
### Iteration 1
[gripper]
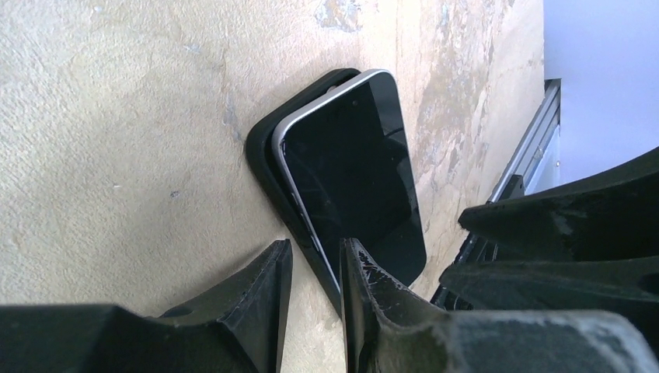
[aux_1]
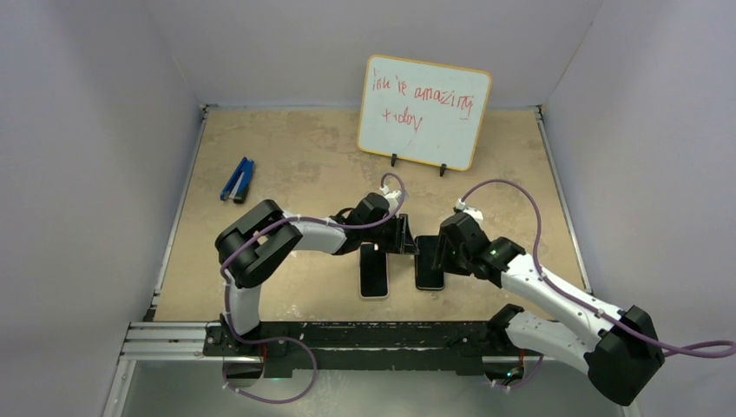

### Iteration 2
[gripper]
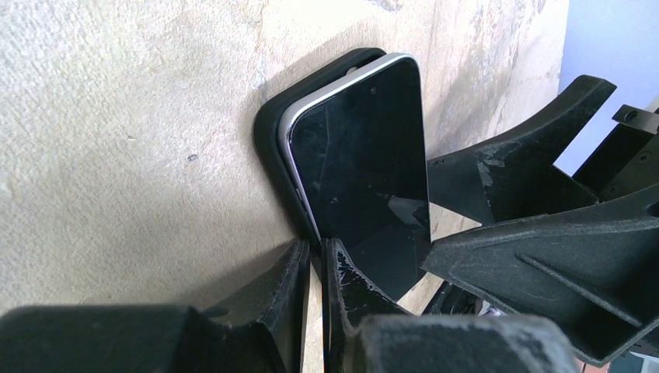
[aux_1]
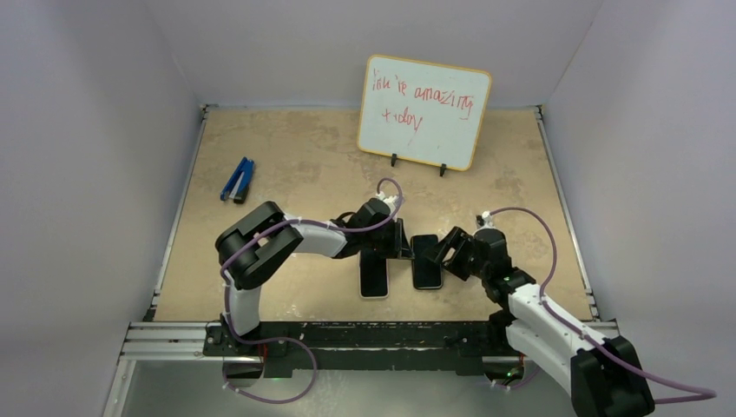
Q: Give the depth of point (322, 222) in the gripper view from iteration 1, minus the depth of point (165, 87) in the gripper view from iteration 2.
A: 61 millimetres

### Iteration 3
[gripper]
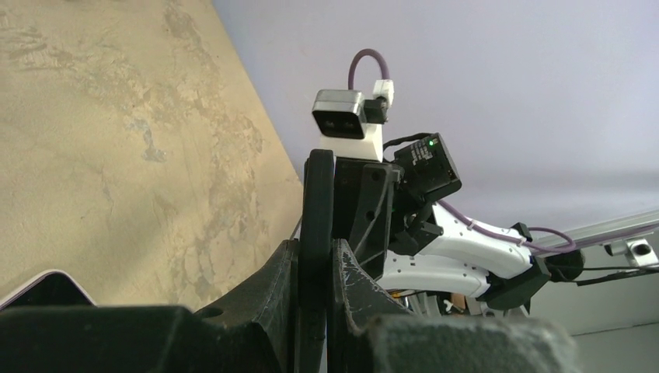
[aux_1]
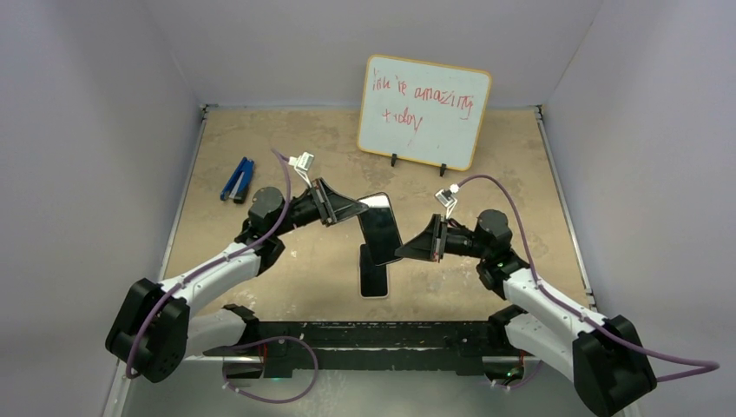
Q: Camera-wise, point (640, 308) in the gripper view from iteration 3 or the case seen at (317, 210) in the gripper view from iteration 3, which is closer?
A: The case seen at (317, 210) in the gripper view from iteration 3
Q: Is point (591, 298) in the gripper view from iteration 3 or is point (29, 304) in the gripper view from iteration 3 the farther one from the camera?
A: Point (591, 298) in the gripper view from iteration 3
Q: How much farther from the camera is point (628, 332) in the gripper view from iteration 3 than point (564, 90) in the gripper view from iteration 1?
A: 2314 millimetres
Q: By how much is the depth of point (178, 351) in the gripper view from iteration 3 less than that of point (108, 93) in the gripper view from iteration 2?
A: 57 millimetres
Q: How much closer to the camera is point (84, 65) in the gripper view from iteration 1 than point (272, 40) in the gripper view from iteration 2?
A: 23 millimetres
